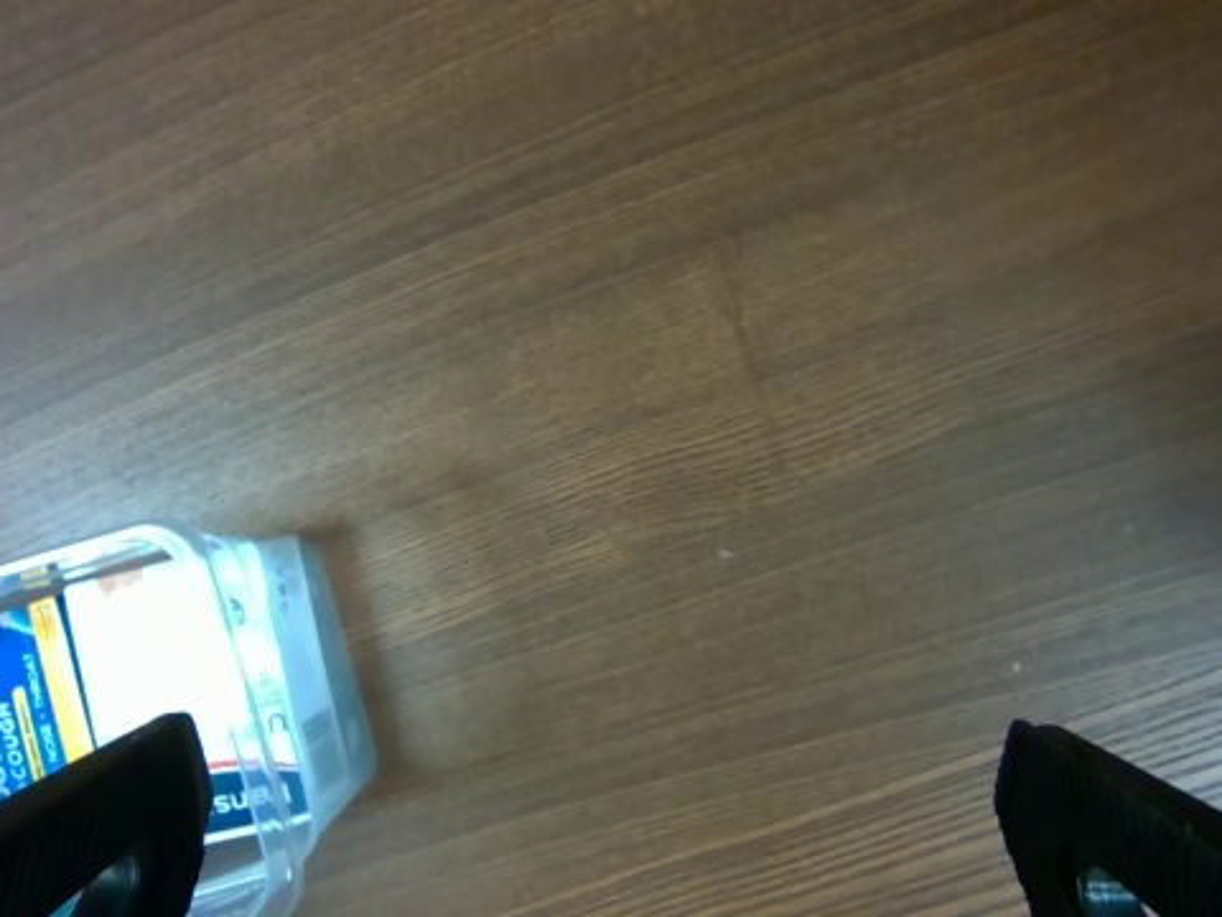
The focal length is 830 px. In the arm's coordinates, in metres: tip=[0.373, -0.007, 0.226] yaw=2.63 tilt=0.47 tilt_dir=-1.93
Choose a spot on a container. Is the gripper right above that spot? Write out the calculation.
Container: pixel (250, 597)
Where the gripper would land: (671, 562)
Error right in the image: about -0.157 m
Error up in the image: about -0.012 m
Image right, in the arm's axes = (cos(yaw), sin(yaw)) = (cos(2.63), sin(2.63)) = (-0.872, 0.490)
Image up, in the arm's axes = (-sin(yaw), cos(yaw)) = (-0.490, -0.872)
Move = error right * image right + error up * image up = -0.157 * (-0.872, 0.490) + (-0.012) * (-0.490, -0.872) = (0.143, -0.066) m
Target = tip + move = (0.373, -0.007) + (0.143, -0.066) = (0.516, -0.073) m
Length of the move = sqrt(0.143^2 + (-0.066)^2) = 0.157 m
Lined up (within 0.02 m)? 0.157 >= 0.02, so no
